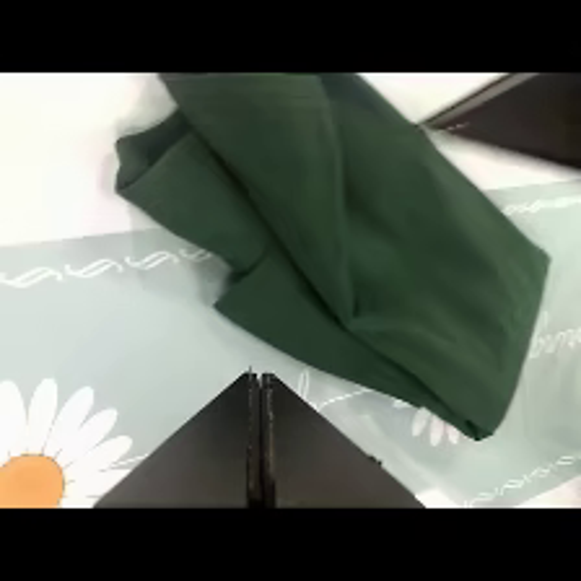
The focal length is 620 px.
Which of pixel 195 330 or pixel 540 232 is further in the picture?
pixel 540 232

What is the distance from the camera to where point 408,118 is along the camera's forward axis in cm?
45.8

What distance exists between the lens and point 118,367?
1.171ft

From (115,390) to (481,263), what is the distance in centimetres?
27.3

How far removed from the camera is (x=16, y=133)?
0.34 meters

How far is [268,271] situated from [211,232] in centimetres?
4.5

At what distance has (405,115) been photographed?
1.512ft

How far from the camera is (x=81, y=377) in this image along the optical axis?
347 mm

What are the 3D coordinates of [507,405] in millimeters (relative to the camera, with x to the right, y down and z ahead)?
(178, 79, 469)

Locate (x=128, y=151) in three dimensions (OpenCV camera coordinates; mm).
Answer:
(-82, -86, 358)

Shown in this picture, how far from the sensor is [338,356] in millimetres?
413

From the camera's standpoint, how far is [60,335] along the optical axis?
0.34 metres

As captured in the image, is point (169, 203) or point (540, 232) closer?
point (169, 203)

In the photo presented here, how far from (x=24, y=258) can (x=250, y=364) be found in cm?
14.9

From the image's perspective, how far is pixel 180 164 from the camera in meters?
0.36

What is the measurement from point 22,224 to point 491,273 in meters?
0.32

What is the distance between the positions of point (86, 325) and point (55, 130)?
109 millimetres

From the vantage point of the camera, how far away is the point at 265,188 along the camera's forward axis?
1.212 ft

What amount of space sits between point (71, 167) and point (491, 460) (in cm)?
38.0

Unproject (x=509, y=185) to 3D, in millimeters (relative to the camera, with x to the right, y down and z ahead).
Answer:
(196, -95, 511)
